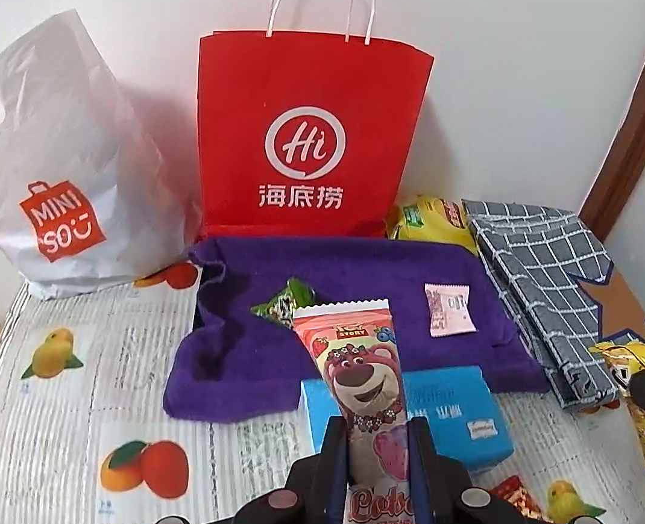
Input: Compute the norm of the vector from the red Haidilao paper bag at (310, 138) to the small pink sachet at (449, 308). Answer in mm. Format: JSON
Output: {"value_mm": 242}
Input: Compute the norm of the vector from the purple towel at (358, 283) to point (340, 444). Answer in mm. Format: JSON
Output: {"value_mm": 350}
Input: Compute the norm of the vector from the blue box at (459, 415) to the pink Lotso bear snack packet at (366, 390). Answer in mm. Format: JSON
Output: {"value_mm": 178}
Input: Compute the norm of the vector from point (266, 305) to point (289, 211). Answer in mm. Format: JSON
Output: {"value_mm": 113}
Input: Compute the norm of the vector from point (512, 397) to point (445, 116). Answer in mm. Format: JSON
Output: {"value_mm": 392}
